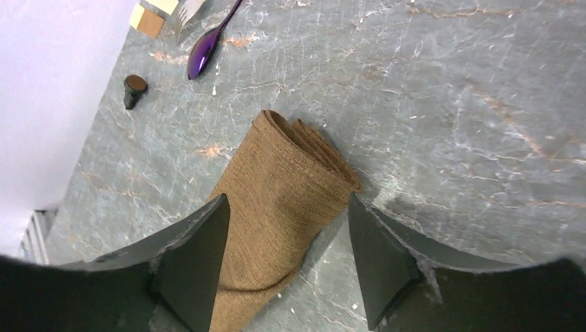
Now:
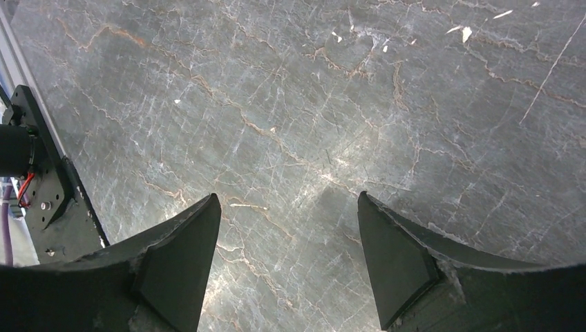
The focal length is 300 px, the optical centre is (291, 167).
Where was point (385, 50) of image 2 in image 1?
out of view
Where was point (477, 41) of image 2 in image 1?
out of view
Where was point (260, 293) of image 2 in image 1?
out of view
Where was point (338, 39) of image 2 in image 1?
out of view
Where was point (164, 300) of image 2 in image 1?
on the gripper
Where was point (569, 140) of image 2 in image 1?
out of view
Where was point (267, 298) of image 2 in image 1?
out of view
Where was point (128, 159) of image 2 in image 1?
out of view
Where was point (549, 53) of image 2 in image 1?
out of view
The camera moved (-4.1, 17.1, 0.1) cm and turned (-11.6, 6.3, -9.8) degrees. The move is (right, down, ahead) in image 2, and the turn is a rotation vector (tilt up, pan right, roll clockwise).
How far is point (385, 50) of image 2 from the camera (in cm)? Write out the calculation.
Same point in image 1: out of view, so can't triangulate
Estimated depth ~ 18.0 cm
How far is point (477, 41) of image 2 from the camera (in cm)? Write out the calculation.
Same point in image 1: out of view, so can't triangulate
Estimated depth ~ 15.7 cm
